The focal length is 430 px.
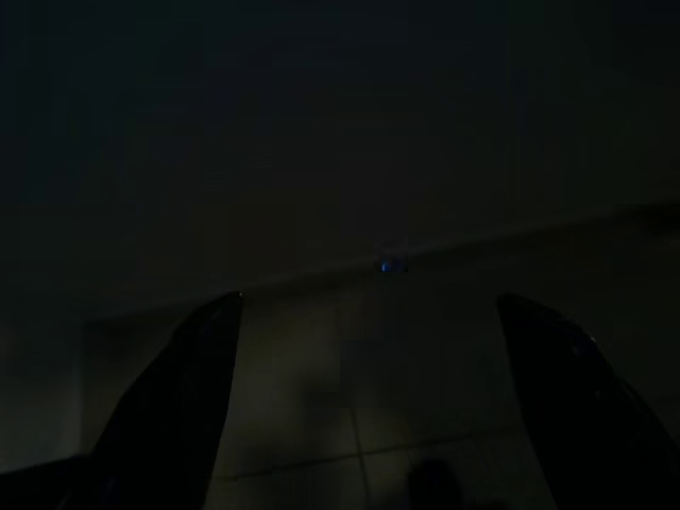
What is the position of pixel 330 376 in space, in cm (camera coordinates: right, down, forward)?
(-1.5, 18.4, 66.0)

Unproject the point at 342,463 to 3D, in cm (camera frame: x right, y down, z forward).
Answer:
(0.3, 30.4, 62.9)

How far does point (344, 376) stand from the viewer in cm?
65.7

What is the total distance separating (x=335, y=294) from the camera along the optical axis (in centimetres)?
70.6

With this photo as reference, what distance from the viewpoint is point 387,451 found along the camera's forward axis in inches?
24.28

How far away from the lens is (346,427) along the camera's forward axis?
2.078 feet

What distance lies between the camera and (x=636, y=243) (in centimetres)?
74.7

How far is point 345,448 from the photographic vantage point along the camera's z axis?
62.5 centimetres

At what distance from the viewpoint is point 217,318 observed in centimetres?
9.3

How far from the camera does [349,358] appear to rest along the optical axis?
0.669 metres

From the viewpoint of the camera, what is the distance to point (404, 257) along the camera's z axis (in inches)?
28.34

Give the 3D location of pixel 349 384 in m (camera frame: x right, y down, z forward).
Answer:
(0.013, 0.193, 0.653)
